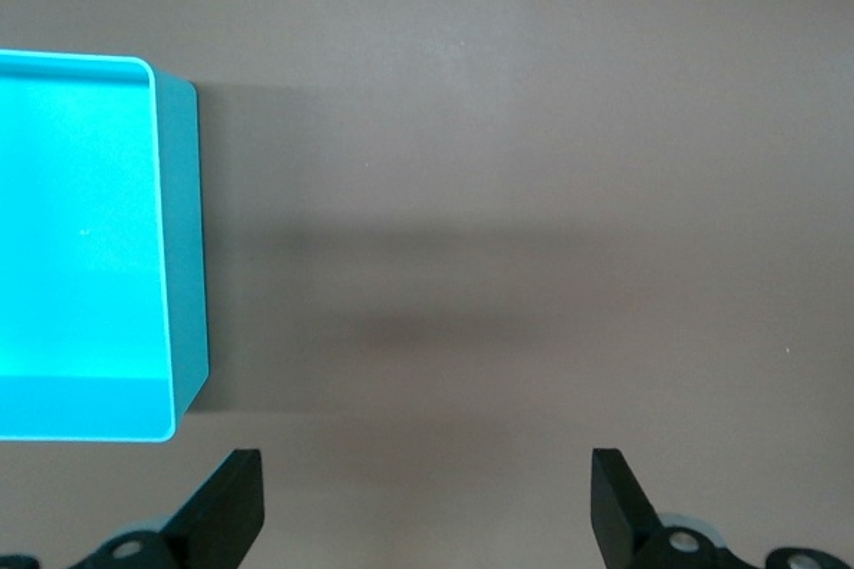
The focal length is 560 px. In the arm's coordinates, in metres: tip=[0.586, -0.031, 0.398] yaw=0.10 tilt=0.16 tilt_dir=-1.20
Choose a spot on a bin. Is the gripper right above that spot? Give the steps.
Bin: pixel (184, 260)
Spot straight below the gripper: (435, 215)
Error right in the picture ≈ -0.225 m
Error up in the picture ≈ -0.024 m
Picture right, in the arm's axes = (cos(yaw), sin(yaw)) = (cos(0.10), sin(0.10)) = (0.995, 0.100)
Picture up, in the arm's axes = (-sin(yaw), cos(yaw)) = (-0.100, 0.995)
Move = error right × picture right + error up × picture up = -0.225 × (0.995, 0.100) + (-0.024) × (-0.100, 0.995) = (-0.221, -0.046) m
New position = tip + move = (0.586, -0.031) + (-0.221, -0.046) = (0.365, -0.077) m
Distance to move = √((-0.221)² + (-0.046)²) = 0.226 m
Lined up (within 0.02 m)? 0.226 ≥ 0.02, so no
